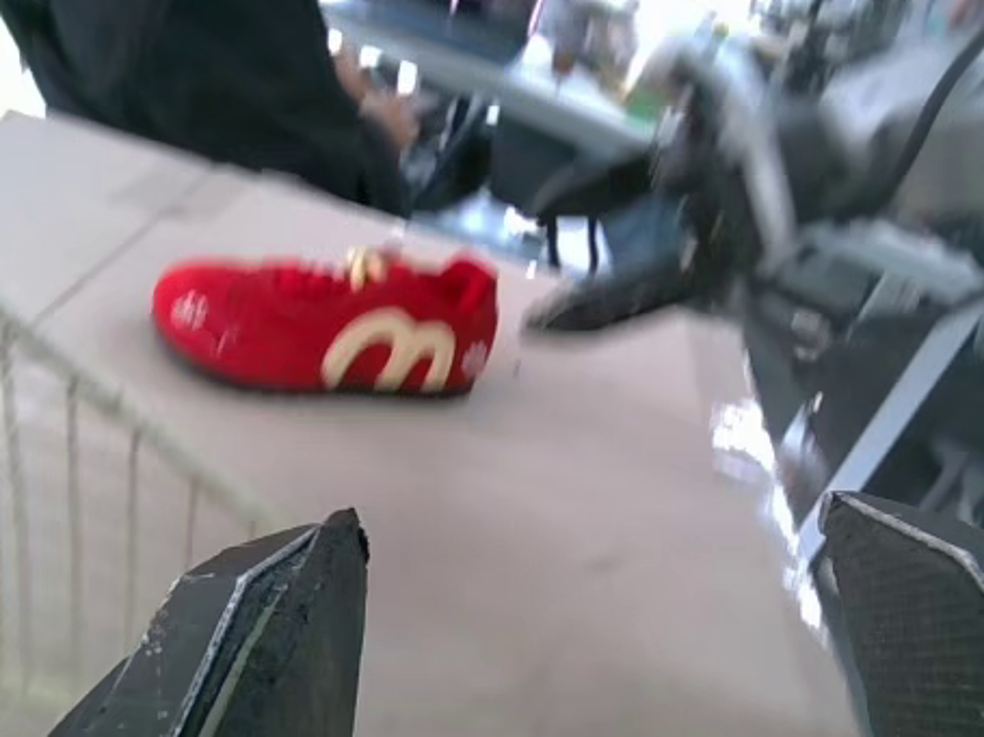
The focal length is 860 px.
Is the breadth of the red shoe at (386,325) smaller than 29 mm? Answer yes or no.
No
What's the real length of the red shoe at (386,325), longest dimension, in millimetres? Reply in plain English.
Measured end to end, the red shoe at (386,325) is approximately 159 mm.
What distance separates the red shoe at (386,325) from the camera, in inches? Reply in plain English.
The camera sees the red shoe at (386,325) at a depth of 15.6 in.
